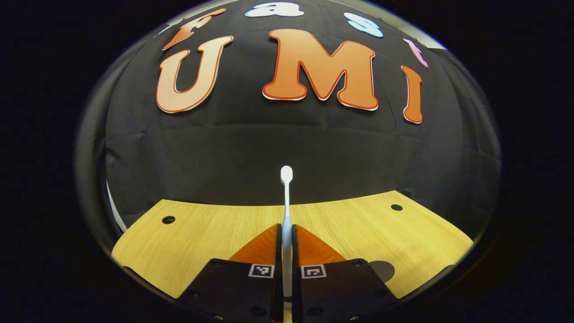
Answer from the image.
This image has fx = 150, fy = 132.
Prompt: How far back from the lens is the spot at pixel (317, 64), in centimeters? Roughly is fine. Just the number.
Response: 32

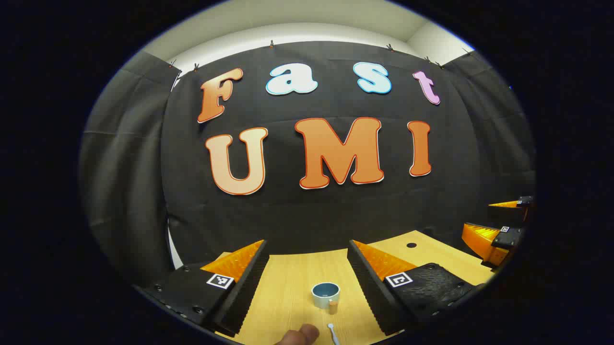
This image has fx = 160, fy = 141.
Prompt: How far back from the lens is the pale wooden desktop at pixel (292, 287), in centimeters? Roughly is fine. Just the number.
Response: 38

